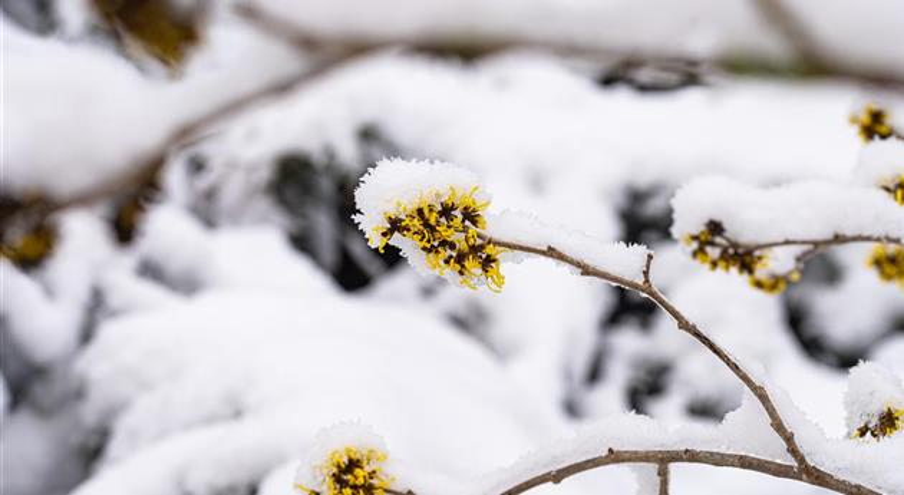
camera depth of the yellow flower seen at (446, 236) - 346 millimeters
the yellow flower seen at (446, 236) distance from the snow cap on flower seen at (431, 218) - 7 millimeters
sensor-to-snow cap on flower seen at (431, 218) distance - 347 millimeters
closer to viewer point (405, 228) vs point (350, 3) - Point (405, 228)
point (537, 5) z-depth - 450 millimeters
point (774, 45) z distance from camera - 408 millimeters
